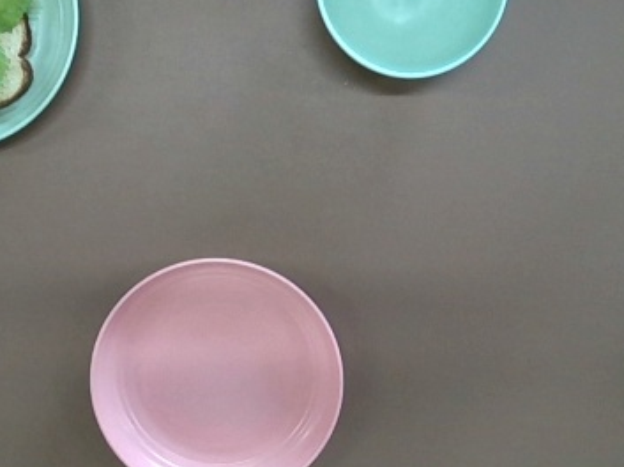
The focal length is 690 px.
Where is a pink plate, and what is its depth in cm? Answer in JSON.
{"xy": [214, 359], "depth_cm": 55.1}
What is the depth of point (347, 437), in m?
0.562
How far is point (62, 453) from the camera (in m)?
0.568
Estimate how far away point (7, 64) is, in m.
0.518
